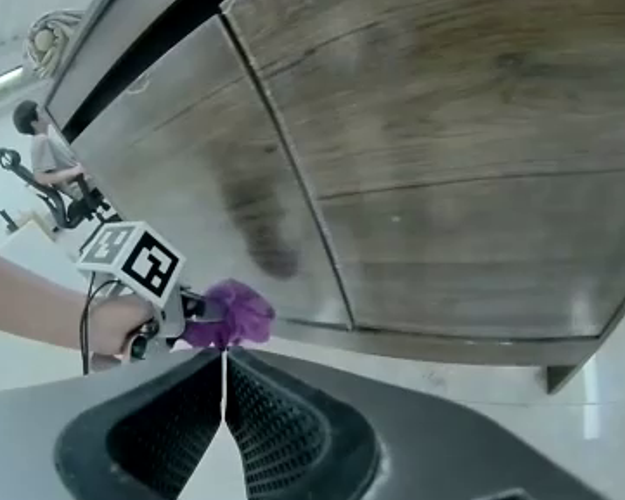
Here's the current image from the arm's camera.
Question: Find the cloth. Give the pixel, then the depth in mm.
Answer: (227, 315), 352 mm

Question: Depth reading at the spot at (172, 33)? Give it in mm. No need to be exact. Reply in plain English.
Answer: The distance between the lens and the spot at (172, 33) is 164 mm.

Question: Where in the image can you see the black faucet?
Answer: I can't find the black faucet in this picture.

